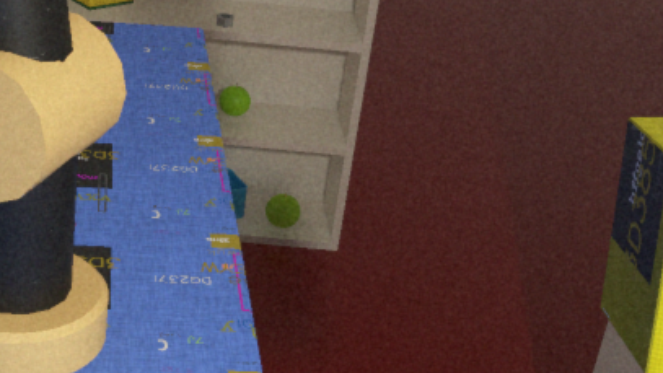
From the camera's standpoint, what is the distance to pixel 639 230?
1.664 feet

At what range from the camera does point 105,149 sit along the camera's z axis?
92.0cm

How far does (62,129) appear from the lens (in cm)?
58.9

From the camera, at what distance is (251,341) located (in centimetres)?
71.9
